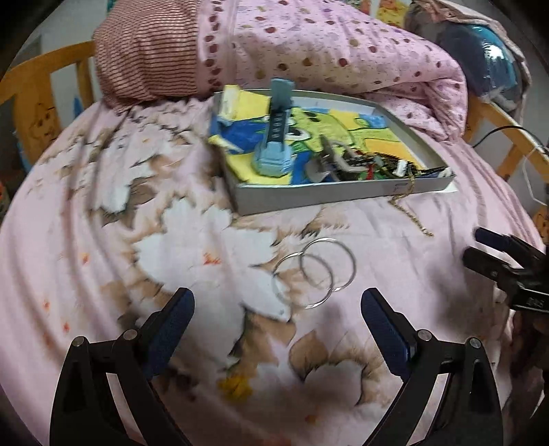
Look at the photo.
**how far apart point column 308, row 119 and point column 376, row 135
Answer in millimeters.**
~131 mm

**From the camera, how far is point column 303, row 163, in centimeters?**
That's 23.8 cm.

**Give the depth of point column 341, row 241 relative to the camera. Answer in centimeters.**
Point column 341, row 241 sits about 17.4 cm away.

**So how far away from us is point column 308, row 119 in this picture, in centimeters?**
Maybe 31.7 cm.

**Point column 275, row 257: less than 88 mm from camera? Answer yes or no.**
No.

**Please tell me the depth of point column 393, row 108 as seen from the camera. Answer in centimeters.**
39.9 cm.

